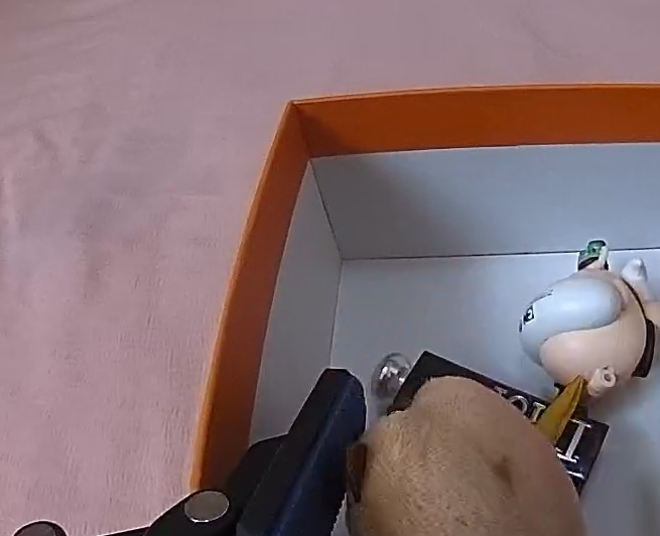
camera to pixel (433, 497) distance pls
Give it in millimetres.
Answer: 96 millimetres or so.
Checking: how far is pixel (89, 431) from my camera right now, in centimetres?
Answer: Close to 18.1 centimetres.
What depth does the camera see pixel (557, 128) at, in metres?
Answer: About 0.154 metres from the camera.
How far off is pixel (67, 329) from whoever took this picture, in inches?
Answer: The depth is 8.3 inches.
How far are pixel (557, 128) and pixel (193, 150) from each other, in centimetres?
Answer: About 16.7 centimetres, straight-line.
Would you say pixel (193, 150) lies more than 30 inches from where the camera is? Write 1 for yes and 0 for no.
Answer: 0
